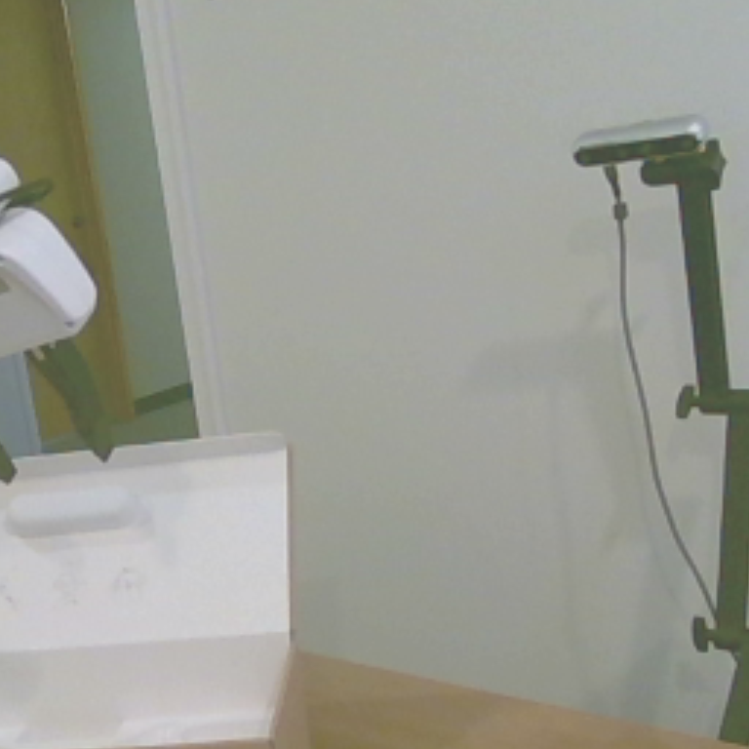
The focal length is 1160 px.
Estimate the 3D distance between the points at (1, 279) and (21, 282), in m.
0.015
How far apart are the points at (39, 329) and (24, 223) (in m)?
0.063
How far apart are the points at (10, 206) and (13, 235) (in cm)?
2.9
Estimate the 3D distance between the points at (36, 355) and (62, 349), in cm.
1.7
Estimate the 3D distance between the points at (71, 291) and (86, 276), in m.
0.019
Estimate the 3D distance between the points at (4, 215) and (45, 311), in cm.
5.9
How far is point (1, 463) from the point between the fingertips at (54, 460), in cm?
4.1
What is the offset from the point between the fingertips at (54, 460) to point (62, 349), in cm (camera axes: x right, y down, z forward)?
1.8, -6.8, -6.8
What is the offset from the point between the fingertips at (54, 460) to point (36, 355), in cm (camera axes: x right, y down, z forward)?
0.3, -6.4, -7.4
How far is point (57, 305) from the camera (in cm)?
67.2
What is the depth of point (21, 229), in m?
0.660
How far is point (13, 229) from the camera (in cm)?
65.7
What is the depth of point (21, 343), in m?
0.716
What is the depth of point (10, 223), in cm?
65.9
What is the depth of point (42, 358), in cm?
71.5
